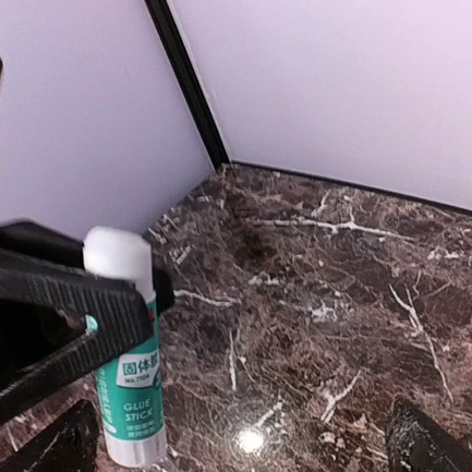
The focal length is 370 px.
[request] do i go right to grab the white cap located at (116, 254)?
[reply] No.
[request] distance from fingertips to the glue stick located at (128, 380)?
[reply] 4.0 cm.
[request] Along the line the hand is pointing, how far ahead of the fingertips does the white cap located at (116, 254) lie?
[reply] 3.1 cm.
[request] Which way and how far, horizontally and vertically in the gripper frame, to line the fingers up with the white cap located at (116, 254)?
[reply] 3.7 cm to the left and 3.6 cm up.
